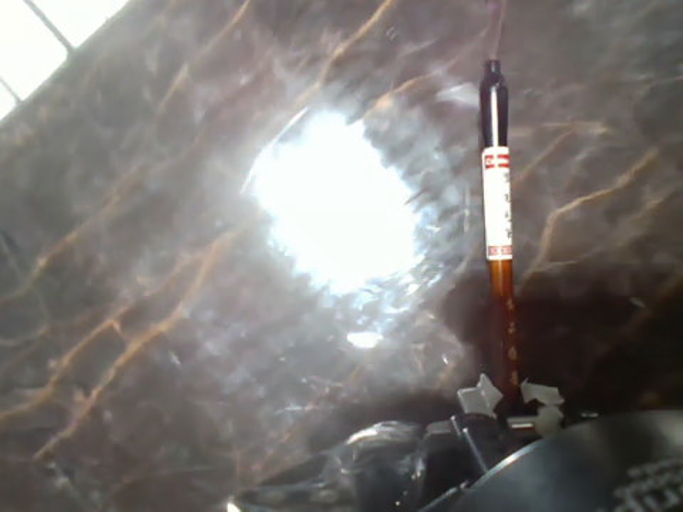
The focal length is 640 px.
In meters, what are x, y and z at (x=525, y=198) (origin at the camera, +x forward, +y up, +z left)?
(0.233, 0.021, -0.068)

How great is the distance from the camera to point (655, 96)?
227 mm

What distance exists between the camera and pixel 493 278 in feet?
0.730

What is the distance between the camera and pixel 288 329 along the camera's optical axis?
24.2 cm

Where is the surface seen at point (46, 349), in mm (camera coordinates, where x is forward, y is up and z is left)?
(251, -35, 109)

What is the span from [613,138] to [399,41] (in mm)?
86

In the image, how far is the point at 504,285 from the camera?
0.221m

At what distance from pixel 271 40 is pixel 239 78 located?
18 mm

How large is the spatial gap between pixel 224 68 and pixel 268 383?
11.7 cm

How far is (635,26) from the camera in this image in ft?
0.746

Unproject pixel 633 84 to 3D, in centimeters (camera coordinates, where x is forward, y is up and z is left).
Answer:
(22.8, 6.3, -10.6)

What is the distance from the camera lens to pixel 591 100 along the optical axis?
9.04 inches

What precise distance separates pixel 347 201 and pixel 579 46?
0.102 m

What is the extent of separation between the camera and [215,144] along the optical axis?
0.244 meters

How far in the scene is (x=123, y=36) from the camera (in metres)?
0.247

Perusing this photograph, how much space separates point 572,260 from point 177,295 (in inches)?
5.80

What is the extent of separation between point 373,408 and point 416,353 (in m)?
0.026

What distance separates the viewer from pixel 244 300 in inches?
9.60
